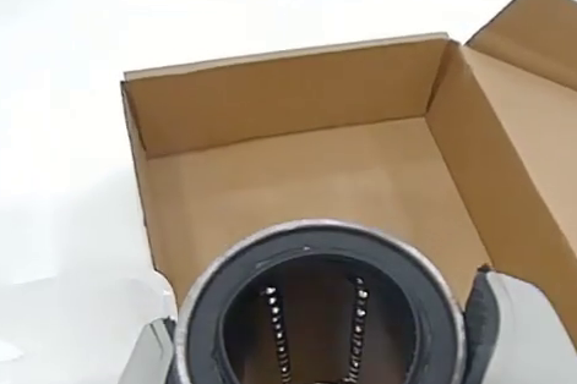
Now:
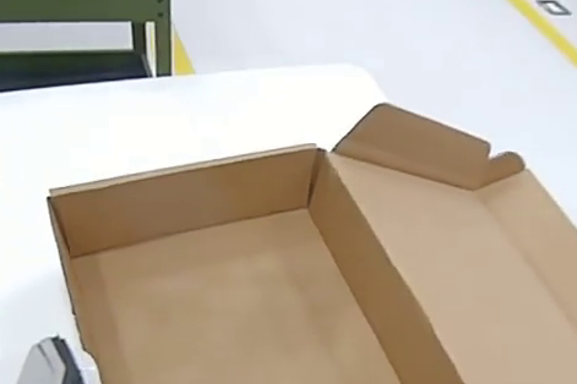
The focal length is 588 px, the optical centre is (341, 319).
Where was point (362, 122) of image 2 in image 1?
[508, 9]
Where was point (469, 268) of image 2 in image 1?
out of view
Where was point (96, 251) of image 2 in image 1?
[175, 152]
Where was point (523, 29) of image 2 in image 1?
out of view
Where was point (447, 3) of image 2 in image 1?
out of view
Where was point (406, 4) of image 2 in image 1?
out of view
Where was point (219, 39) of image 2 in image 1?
out of view
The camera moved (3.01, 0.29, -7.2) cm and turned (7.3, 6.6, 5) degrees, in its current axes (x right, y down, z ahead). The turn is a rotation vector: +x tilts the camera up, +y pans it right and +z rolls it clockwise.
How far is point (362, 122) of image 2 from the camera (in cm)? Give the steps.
Same point in image 1: (508, 9)
Lens distortion: too large to triangulate
Depth ≈ 46.6 cm
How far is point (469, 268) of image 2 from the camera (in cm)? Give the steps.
Same point in image 1: out of view, so can't triangulate
Depth ≈ 47.5 cm
